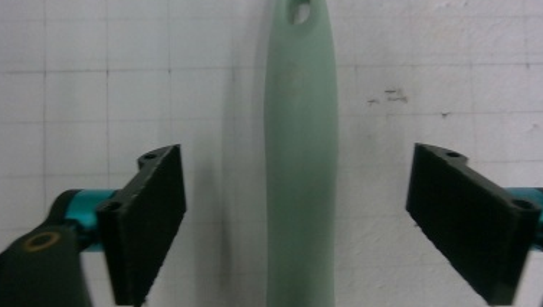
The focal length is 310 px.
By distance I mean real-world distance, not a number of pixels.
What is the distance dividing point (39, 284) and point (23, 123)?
0.095 meters

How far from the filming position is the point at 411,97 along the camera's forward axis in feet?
0.409

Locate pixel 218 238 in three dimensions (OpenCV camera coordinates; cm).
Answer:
(-2.0, 3.2, 11.9)

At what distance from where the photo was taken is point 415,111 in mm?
125

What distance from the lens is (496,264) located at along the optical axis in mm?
67

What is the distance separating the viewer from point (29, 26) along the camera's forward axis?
4.59 inches

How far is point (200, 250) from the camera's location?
118 mm

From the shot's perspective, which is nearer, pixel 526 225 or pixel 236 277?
pixel 526 225

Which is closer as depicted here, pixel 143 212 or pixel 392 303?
pixel 143 212

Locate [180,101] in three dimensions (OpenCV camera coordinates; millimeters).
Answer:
(-35, -20, 119)

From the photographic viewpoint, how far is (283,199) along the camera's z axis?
0.321ft

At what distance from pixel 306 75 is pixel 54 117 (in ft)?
0.316

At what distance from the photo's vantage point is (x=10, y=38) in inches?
4.57

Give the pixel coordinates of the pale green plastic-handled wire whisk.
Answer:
(301, 166)

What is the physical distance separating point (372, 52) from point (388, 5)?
21mm

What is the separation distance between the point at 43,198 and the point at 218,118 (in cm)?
7.3

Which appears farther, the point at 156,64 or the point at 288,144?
the point at 156,64

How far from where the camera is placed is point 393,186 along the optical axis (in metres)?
0.123
